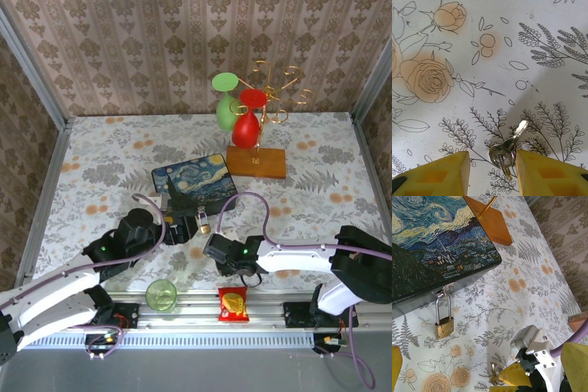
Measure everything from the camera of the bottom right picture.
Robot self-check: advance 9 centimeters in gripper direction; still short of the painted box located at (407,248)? yes
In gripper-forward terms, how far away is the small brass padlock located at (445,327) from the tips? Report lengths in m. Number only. 0.120
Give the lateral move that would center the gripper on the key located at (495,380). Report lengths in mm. 27 to the right
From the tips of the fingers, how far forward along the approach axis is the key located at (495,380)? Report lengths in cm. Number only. 10.9
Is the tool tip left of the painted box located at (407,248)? no
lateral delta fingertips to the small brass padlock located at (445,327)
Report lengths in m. 0.050 to the left
